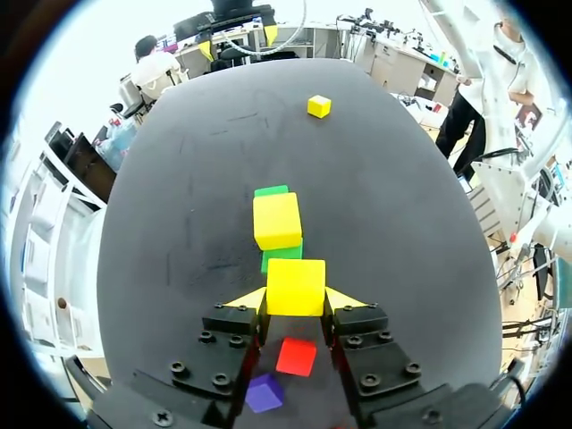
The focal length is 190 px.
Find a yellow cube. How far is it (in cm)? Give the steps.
Location: (297, 281)
Endpoints: (266, 286), (324, 288)
Span in the image = sqrt((324 - 266)^2 + (288 - 286)^2) = 58 px
Real span: about 3.3 cm
Depth = focal length * real span / span in the image = 190 * 3.3 / 58 = 10.8 cm
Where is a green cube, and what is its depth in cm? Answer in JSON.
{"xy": [292, 252], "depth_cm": 14.1}
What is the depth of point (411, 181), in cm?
24.9
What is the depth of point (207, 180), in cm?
24.8
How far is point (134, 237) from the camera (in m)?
0.208
